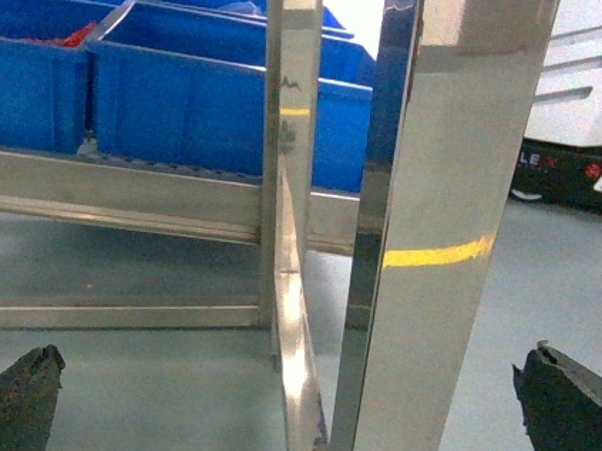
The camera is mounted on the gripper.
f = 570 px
(1) How much farther forward along the gripper's axis is the steel rack post at pixel x=440, y=207 than the fingertips? A rough figure will do.
Solution: roughly 9 centimeters
(2) The steel rack post at pixel x=440, y=207: left or right of the hand?
Solution: right
